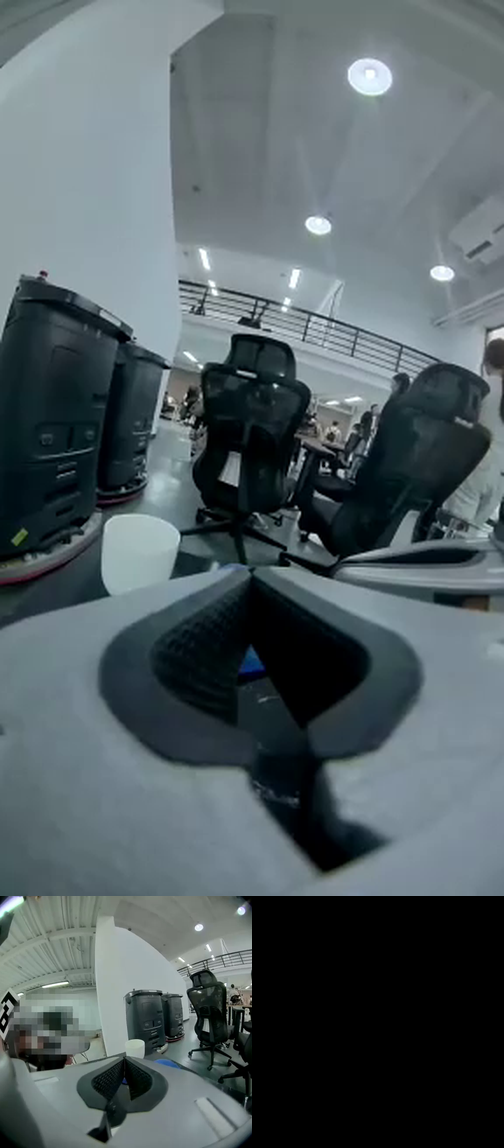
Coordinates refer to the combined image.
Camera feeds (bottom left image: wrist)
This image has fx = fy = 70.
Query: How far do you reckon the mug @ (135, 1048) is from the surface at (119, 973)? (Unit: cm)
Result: around 73.6 centimeters
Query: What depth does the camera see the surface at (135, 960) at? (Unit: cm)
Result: around 142.0 centimeters
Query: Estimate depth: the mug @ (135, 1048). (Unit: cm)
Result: around 25.9 centimeters
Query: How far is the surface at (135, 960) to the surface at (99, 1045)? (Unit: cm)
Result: around 282.1 centimeters
